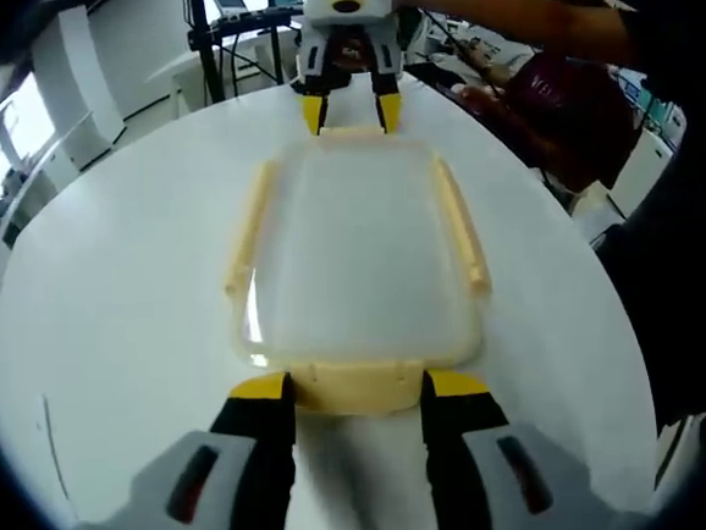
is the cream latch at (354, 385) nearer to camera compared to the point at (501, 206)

yes

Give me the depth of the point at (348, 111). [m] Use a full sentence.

The point at (348, 111) has a depth from the camera of 0.275 m.

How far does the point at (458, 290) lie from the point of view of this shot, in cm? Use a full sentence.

The point at (458, 290) is at a depth of 14.9 cm.

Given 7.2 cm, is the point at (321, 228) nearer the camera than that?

no

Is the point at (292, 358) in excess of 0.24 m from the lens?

no

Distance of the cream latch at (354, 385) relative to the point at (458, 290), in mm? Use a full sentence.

The cream latch at (354, 385) lies at a distance from the point at (458, 290) of about 86 mm.

